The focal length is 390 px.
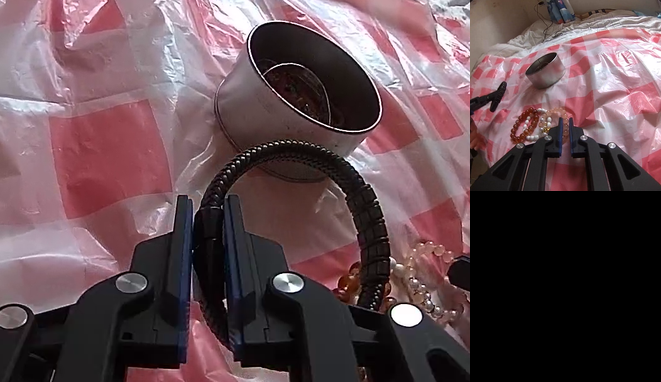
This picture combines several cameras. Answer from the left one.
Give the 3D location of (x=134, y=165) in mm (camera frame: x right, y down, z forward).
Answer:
(-48, -12, 182)

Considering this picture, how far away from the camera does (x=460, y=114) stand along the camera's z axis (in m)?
0.37

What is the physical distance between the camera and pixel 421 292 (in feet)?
0.71

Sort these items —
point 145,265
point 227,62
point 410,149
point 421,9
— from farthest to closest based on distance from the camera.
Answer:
point 421,9 > point 410,149 > point 227,62 > point 145,265

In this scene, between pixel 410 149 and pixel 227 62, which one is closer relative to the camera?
pixel 227 62

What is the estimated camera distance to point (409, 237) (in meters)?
0.25

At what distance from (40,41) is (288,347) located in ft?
0.63

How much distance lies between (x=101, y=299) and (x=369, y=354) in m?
0.06

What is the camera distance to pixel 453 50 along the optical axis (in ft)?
1.61

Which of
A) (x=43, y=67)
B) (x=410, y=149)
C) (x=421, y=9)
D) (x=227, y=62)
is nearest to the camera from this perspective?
(x=43, y=67)

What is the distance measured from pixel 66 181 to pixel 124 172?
0.03 m

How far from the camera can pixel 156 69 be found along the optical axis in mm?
212

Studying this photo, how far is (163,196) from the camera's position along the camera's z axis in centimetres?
18.1

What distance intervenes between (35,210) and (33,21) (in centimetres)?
10.8

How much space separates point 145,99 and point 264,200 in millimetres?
86

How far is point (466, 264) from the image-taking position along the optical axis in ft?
0.74

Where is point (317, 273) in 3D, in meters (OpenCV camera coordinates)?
(0.045, 0.046, 0.205)

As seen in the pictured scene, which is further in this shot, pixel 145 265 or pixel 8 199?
pixel 8 199

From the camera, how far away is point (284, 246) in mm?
205

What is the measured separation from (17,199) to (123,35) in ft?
0.39

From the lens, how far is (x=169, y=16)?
0.24 metres

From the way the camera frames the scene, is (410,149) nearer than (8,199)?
No

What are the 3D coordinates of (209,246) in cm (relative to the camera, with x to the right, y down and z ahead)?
(-0.7, 1.6, 11.1)
